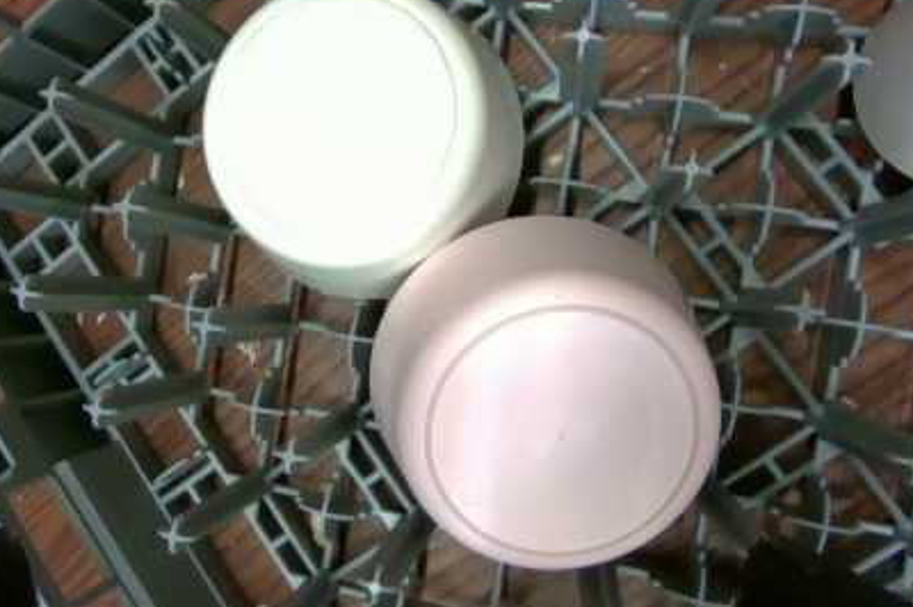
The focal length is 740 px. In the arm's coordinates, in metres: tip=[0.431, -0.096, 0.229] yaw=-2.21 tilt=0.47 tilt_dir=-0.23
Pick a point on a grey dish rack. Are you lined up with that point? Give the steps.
Grey dish rack: pixel (3, 192)
Spot straight below the gripper: (472, 418)
Error right in the image: about -0.190 m
Error up in the image: about 0.078 m
Image right, in the arm's axes = (cos(yaw), sin(yaw)) = (cos(-2.21), sin(-2.21)) = (-0.597, -0.803)
Image up, in the arm's axes = (-sin(yaw), cos(yaw)) = (0.803, -0.597)
Move = error right * image right + error up * image up = -0.190 * (-0.597, -0.803) + 0.078 * (0.803, -0.597) = (0.176, 0.106) m
Goal = tip + move = (0.431, -0.096) + (0.176, 0.106) = (0.607, 0.010) m
Length of the move = sqrt(0.176^2 + 0.106^2) = 0.205 m
Lined up (within 0.02 m)? 0.205 >= 0.02, so no
